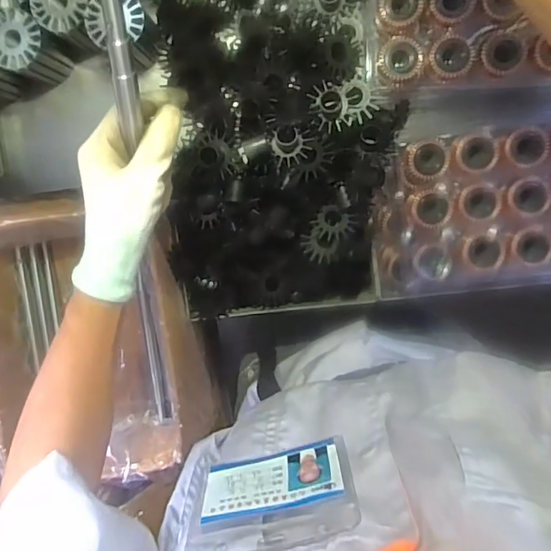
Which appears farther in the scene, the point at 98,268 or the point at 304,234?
the point at 304,234

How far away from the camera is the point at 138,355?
2.240ft

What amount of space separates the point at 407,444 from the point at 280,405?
5.23 inches

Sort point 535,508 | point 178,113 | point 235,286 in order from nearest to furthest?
point 535,508
point 178,113
point 235,286

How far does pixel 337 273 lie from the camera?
1.934ft

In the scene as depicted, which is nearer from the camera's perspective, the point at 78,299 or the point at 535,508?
the point at 535,508

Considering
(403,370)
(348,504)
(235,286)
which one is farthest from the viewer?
(235,286)

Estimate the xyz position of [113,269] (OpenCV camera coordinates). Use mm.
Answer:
(-120, -5, 378)

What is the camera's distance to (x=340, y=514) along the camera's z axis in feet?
0.982

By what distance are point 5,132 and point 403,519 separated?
51.1 centimetres

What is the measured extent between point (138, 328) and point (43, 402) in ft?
0.937

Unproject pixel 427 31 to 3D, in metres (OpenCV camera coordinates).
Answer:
(0.139, -0.224, 0.473)

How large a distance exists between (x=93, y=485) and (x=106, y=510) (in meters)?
0.081

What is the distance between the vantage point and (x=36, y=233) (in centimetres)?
62.2

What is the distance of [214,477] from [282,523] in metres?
0.068

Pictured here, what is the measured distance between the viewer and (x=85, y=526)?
32.9 cm

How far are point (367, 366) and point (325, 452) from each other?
0.186 m

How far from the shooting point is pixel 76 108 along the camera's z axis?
1.746 ft

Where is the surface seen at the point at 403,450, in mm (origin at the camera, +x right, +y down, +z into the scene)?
(76, 104, 331)

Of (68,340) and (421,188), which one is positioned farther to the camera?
(421,188)

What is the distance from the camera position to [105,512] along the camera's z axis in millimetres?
340

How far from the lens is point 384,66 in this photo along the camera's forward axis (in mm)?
470

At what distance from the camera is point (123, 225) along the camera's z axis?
37.3 centimetres
